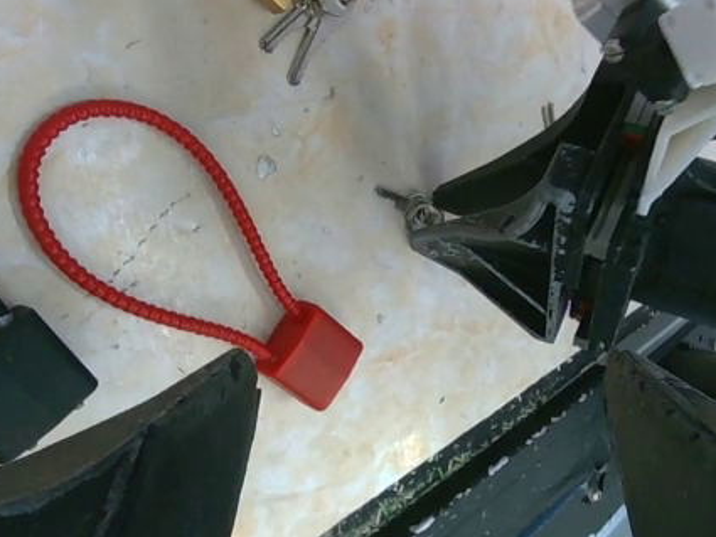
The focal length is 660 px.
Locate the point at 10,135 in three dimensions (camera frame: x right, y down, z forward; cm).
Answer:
(-9.9, -3.8, 19.9)

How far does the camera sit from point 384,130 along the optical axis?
0.958 feet

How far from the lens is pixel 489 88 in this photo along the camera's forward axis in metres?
0.34

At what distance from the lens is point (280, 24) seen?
0.25 metres

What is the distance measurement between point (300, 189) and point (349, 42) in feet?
0.21

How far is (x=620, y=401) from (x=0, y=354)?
16.0 centimetres

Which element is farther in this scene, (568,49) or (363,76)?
(568,49)

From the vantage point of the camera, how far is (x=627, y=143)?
0.20 m

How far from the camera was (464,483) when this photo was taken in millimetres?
362

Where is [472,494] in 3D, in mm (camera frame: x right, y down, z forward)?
(65, 128, 364)

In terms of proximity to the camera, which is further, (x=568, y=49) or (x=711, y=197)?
(x=568, y=49)

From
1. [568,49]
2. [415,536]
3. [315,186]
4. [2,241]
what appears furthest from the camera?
[568,49]

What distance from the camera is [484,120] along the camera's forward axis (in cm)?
33.5

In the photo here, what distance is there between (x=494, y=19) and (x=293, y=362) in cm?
20.3

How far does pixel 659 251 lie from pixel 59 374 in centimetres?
18.9

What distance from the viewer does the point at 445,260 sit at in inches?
11.73

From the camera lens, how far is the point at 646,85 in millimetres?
160

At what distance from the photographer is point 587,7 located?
15.5 cm

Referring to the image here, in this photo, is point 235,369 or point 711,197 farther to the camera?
point 711,197

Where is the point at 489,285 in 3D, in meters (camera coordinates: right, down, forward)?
(0.058, 0.007, 0.285)

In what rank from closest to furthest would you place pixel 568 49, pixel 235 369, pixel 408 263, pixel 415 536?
pixel 235 369 → pixel 408 263 → pixel 415 536 → pixel 568 49

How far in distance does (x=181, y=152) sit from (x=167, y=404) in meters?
0.14

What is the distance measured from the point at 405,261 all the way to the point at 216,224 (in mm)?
99
